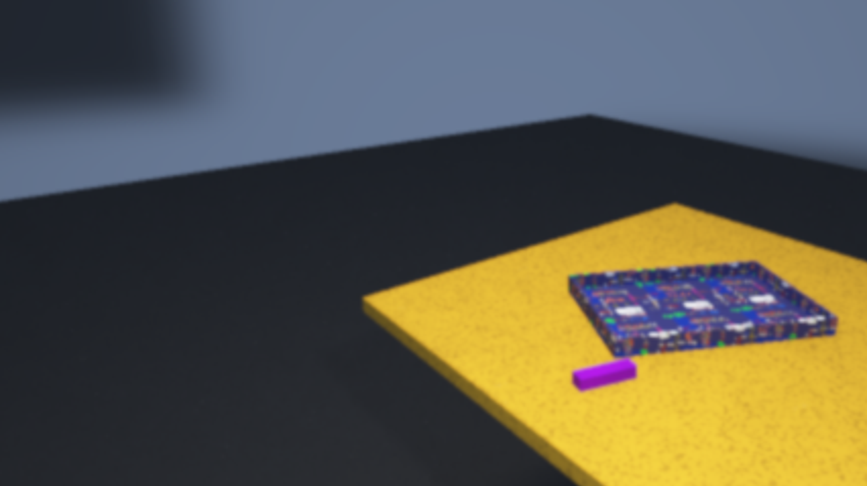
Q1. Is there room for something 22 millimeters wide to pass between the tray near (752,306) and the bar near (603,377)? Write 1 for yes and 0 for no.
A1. 1

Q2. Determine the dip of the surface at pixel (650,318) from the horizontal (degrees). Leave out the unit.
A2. 0

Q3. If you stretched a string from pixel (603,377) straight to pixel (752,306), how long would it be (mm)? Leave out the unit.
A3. 380

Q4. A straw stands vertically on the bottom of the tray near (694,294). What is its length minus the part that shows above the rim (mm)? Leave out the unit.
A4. 28

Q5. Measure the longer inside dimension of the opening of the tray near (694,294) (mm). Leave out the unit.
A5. 367

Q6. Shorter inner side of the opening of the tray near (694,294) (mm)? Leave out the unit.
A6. 222

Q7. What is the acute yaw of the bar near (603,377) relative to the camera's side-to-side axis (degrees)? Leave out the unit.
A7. 17

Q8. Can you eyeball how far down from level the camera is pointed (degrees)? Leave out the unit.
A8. 22

